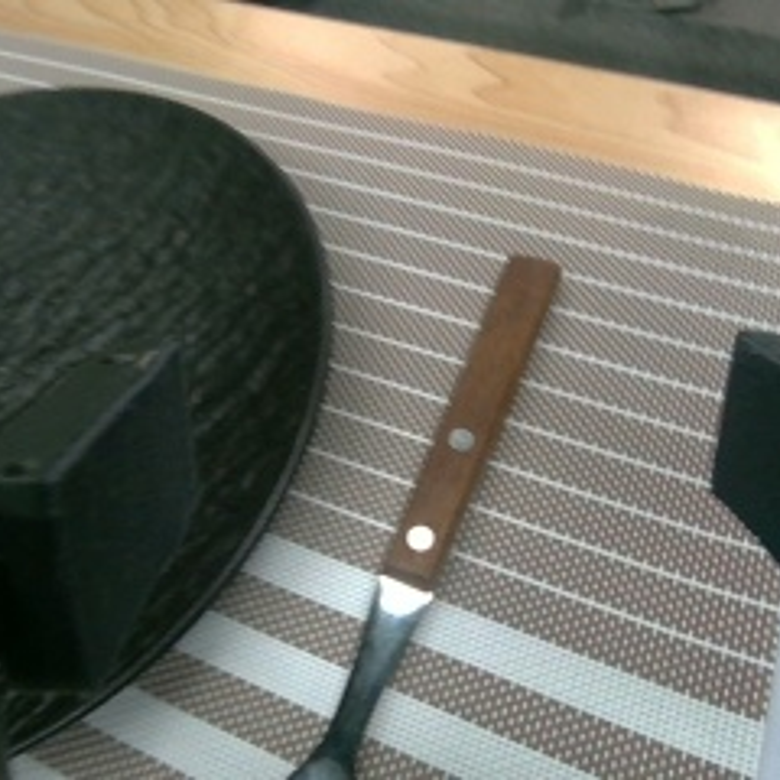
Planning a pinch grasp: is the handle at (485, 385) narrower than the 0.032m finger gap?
Yes
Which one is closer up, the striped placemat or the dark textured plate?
The striped placemat
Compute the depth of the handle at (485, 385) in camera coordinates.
0.185m
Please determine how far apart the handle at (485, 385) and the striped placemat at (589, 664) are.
0.072m
